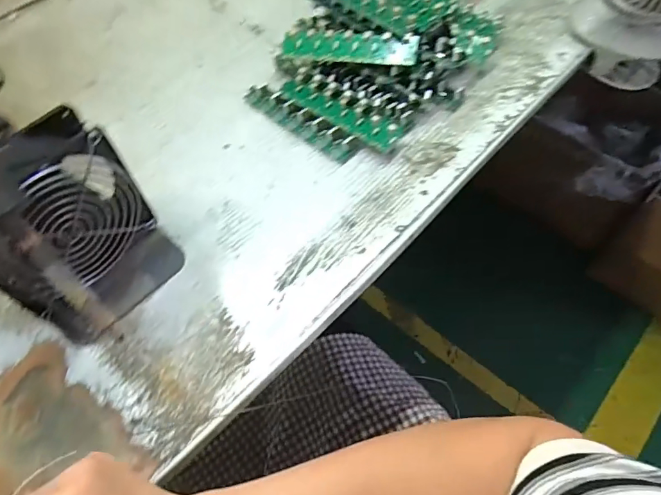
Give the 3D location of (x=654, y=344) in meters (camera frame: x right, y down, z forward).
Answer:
(0.727, 0.218, 1.022)

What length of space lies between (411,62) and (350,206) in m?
0.161

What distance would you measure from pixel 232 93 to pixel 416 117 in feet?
0.647

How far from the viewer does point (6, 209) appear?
23.8 cm

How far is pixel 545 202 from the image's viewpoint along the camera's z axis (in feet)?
3.553

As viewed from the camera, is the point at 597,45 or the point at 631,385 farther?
the point at 631,385

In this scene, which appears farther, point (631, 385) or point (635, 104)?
point (635, 104)

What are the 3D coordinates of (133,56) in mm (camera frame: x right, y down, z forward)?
(-226, -219, 522)

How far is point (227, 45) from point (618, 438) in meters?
1.031

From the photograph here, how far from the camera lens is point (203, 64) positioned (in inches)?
20.42

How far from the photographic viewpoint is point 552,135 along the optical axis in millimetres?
1013

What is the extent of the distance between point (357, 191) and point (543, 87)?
247mm

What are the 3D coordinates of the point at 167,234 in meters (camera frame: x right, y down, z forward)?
(-0.143, -0.011, 0.402)

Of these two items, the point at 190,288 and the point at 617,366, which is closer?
the point at 190,288

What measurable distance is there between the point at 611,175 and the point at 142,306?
0.980m

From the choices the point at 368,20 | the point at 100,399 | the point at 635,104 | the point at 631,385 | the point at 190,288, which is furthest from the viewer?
the point at 635,104

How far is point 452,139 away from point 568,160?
27.73 inches

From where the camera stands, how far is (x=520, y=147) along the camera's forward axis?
1.047 m

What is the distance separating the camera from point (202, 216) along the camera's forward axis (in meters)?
0.413

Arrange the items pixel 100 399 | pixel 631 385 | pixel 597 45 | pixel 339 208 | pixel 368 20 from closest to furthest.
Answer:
1. pixel 100 399
2. pixel 339 208
3. pixel 368 20
4. pixel 597 45
5. pixel 631 385

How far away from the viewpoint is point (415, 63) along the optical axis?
453mm

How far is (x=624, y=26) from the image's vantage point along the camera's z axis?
1.691ft

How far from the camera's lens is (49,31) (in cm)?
54.8
